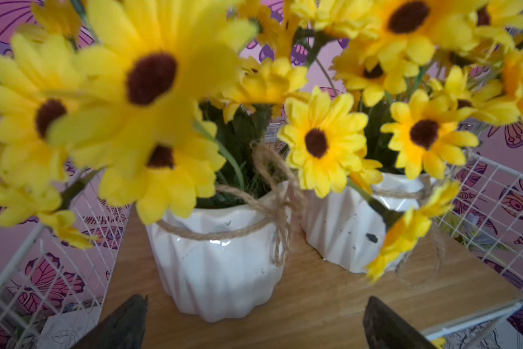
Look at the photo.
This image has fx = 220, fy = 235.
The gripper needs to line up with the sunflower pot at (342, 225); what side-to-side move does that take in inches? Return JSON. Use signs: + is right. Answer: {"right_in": 2.4}
